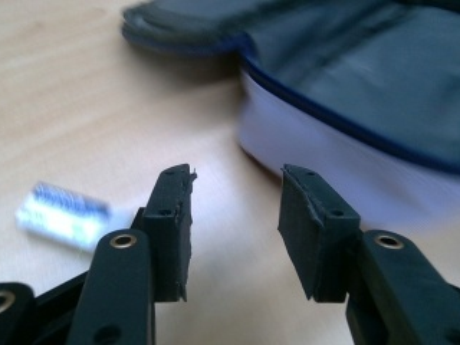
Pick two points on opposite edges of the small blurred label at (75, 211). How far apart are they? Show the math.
Physical size ~ 2.0 cm
Opposite edges: (66, 243), (80, 194)
Size in the image = sqrt((80 - 66)**2 + (243 - 194)**2) = 51 px
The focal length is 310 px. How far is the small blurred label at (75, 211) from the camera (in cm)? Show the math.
Distance = focal length * physical size / size in the image = 310 * 2.0 / 51 = 12.2 cm
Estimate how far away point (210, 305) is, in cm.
11.7
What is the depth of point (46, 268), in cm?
12.1
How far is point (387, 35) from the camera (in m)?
0.208
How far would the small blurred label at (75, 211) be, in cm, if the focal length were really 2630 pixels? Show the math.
Distance = focal length * physical size / size in the image = 2630 * 2.0 / 51 = 103.1 cm
